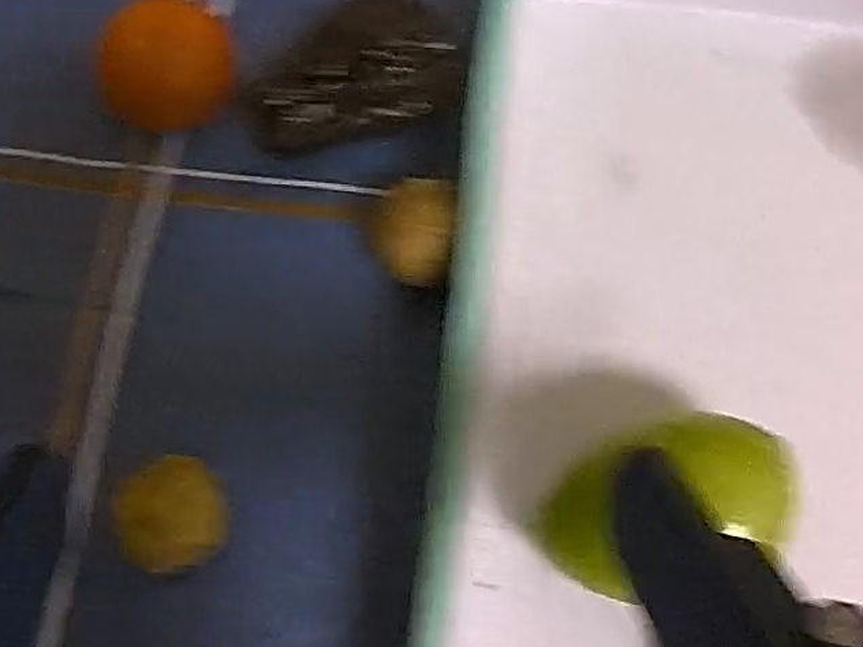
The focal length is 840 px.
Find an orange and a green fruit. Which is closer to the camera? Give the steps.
Orange: pixel (167, 51), depth ≈ 21.2 cm
Green fruit: pixel (728, 464), depth ≈ 13.6 cm
Depths: 13.6 < 21.2
Closer to the camera: green fruit
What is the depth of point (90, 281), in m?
0.214
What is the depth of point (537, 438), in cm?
17.7
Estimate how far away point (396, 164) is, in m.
0.215
